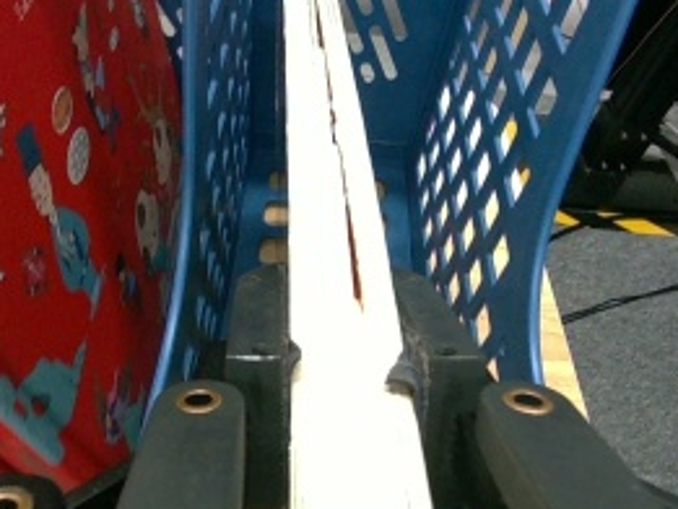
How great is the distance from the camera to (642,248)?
3.842ft

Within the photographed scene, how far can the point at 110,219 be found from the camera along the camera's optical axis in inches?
5.90

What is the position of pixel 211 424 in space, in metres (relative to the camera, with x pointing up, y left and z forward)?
(-0.020, 0.015, 0.065)

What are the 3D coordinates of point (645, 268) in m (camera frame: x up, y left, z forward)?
(-0.029, -0.580, 1.139)

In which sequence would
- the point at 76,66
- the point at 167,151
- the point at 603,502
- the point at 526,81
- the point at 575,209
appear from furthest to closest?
the point at 575,209
the point at 167,151
the point at 526,81
the point at 76,66
the point at 603,502

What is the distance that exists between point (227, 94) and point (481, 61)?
8.7cm

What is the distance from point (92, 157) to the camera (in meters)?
0.140

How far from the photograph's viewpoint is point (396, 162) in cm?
29.4

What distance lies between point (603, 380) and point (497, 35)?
915 mm

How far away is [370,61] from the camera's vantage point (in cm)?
25.5

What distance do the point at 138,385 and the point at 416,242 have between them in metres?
0.138

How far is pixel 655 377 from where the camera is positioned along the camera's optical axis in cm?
98.4

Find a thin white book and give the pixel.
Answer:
[328, 263]

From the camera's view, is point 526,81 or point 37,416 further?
point 526,81

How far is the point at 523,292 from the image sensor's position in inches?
5.49

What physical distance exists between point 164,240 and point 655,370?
1.006 m

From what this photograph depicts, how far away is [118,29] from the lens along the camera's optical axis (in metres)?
0.167

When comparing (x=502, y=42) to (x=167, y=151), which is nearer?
(x=502, y=42)
